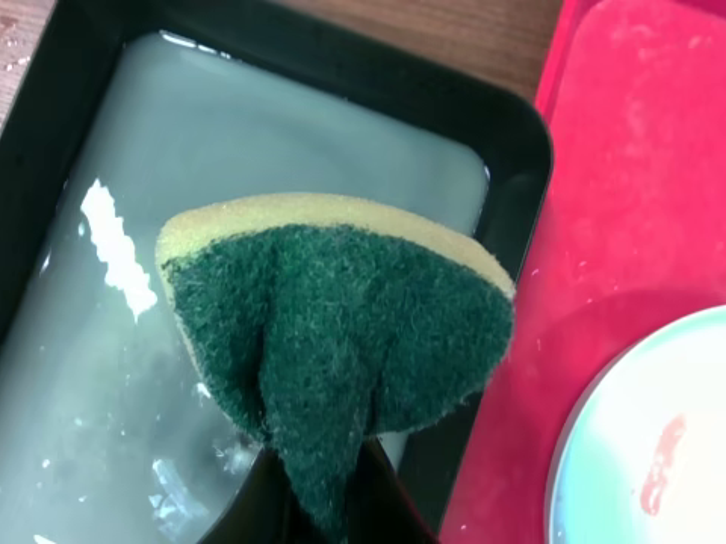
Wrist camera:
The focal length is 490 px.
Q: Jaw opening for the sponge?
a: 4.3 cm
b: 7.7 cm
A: a: 4.3 cm
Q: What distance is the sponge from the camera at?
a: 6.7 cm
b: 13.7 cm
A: a: 6.7 cm
